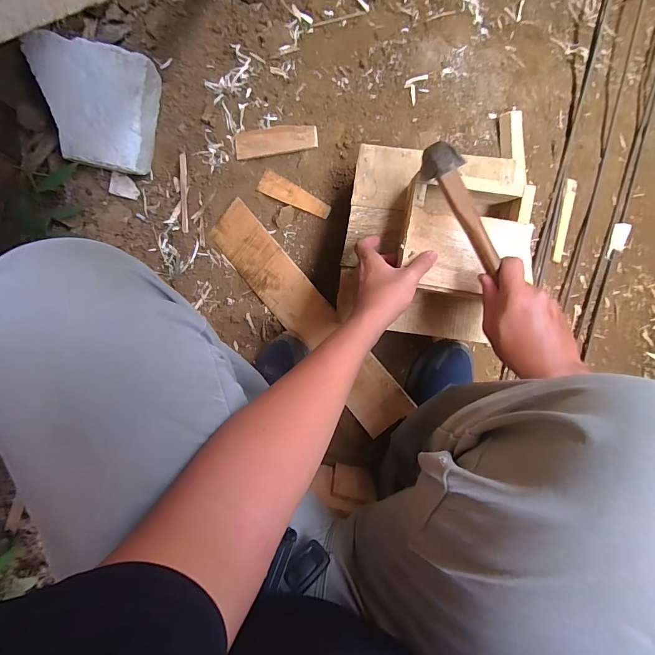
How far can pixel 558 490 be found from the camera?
0.553 feet

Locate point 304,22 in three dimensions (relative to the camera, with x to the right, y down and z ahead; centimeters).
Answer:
(-4.2, -57.1, 67.3)

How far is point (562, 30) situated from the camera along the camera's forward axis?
0.707 metres

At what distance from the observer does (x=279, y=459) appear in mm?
269

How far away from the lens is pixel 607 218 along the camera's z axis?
0.696 metres

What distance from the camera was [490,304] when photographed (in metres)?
0.402

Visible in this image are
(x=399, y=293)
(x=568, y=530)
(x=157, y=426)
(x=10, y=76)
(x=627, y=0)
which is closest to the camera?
(x=568, y=530)

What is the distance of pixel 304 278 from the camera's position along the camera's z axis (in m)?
0.629

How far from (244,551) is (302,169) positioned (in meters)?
0.608

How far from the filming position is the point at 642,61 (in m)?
0.742

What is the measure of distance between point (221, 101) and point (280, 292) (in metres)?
0.373

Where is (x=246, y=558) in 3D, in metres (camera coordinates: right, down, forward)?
(-0.051, 0.145, 0.226)

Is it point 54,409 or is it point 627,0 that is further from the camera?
point 627,0

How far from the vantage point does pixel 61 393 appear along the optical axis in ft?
0.725

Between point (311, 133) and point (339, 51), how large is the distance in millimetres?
173

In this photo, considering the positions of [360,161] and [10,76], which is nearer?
[360,161]

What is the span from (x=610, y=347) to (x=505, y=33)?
623mm

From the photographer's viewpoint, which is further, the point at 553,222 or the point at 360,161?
the point at 553,222

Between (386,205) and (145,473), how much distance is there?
0.452m

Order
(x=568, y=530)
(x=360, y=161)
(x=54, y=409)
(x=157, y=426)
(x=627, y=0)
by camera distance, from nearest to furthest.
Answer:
1. (x=568, y=530)
2. (x=54, y=409)
3. (x=157, y=426)
4. (x=360, y=161)
5. (x=627, y=0)

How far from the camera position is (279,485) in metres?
0.263

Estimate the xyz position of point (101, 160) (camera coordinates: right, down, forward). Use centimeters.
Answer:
(-40.3, -29.7, 64.2)

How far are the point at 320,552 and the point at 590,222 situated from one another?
0.740 metres
